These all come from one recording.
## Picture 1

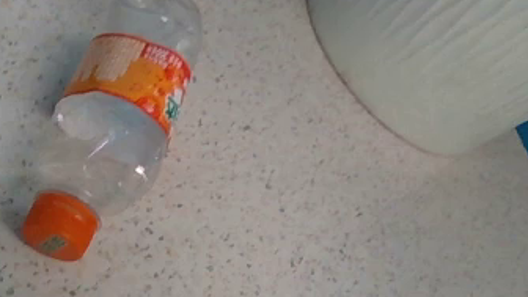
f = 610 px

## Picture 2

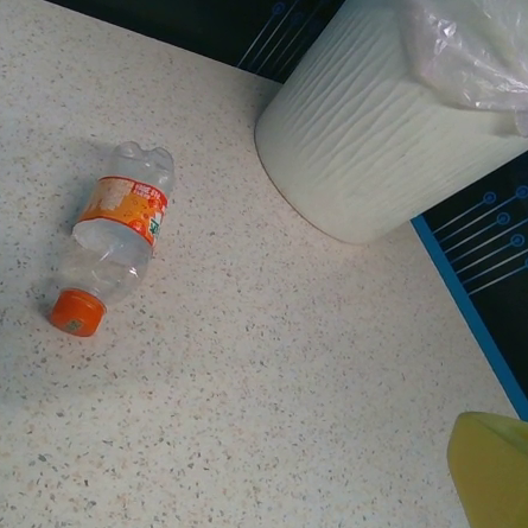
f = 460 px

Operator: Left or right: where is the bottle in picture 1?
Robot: left
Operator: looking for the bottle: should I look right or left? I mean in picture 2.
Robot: left
